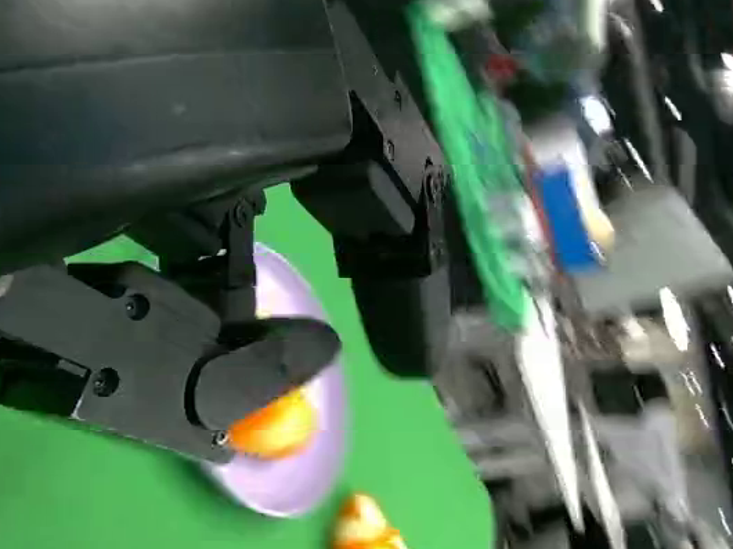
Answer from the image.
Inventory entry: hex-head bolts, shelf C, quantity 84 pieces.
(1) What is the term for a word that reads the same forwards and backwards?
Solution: Such a word is called a palindrome.
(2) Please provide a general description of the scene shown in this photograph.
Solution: A dark robotic gripper is seen close to the camera above a bright green surface. Beneath it are a light-coloured dish and some orange items. The background on the right is cluttered and blurred by motion.
(3) What distance is there between the point at [546, 411] and the plate @ [321, 450], in meters?
Solution: 1.157 m
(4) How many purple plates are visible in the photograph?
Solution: There is one purple plate.
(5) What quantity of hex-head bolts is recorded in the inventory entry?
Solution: 84 pieces.
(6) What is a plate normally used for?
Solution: Holding or serving food.
